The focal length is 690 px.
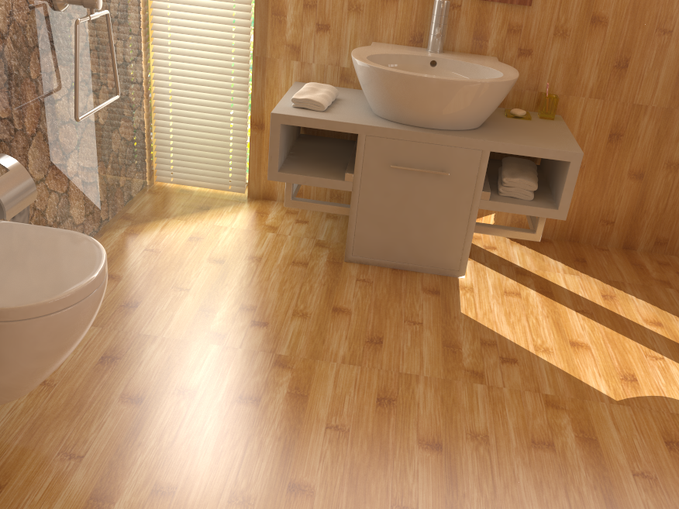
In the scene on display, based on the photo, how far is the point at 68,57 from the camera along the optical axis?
7.47 feet

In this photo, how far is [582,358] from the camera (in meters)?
2.30

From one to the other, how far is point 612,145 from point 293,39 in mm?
1424

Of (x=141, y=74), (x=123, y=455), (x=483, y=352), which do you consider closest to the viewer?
(x=123, y=455)

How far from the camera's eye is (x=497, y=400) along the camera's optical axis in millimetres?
2063

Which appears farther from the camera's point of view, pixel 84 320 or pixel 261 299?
pixel 261 299

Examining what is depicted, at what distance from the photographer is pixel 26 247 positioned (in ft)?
5.21

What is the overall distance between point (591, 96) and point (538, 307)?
3.08 feet

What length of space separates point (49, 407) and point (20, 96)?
0.91m

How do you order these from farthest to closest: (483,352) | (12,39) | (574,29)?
1. (574,29)
2. (483,352)
3. (12,39)

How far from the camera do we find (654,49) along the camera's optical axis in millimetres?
2710

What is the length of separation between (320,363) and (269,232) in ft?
3.01

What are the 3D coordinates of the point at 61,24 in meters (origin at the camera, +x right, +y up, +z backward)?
(-0.89, 0.74, -2.20)

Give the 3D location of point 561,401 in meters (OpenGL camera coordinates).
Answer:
(0.68, -0.45, -2.09)

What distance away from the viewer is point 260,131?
3068 mm

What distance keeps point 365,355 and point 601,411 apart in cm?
73

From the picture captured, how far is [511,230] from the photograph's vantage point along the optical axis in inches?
104

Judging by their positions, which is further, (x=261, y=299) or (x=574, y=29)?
(x=574, y=29)

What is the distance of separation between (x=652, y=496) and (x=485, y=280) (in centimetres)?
111

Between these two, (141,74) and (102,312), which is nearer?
(102,312)

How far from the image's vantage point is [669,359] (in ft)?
7.70

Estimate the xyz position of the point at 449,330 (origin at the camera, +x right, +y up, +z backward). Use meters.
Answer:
(0.38, -0.26, -2.38)

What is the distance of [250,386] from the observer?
202 centimetres
